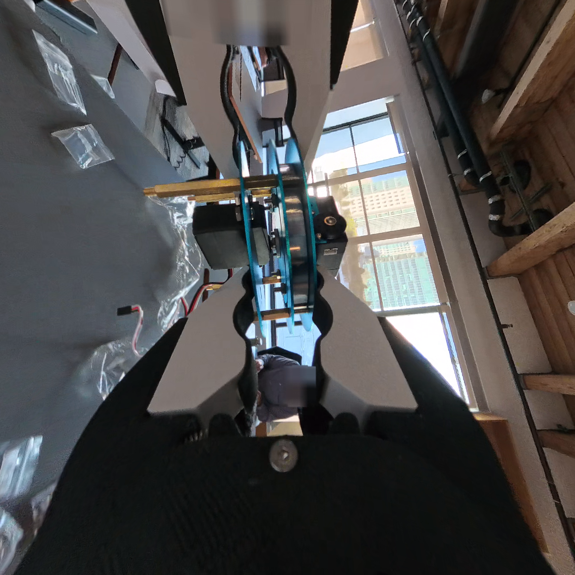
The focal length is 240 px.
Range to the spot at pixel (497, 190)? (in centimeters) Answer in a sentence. The spot at pixel (497, 190) is at a depth of 237.8 centimeters.
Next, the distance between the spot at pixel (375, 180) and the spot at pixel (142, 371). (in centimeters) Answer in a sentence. The spot at pixel (142, 371) lies at a distance from the spot at pixel (375, 180) of about 464.0 centimeters.
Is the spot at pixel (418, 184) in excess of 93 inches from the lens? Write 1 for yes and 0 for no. 1
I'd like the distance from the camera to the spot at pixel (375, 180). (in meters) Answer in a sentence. The camera is separated from the spot at pixel (375, 180) by 4.056 meters.
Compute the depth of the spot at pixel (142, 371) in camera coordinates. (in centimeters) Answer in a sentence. Relative to the camera, the spot at pixel (142, 371) sits at a depth of 7.3 centimeters.
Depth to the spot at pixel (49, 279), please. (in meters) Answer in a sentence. From the lens, the spot at pixel (49, 279) is about 0.239 meters away.
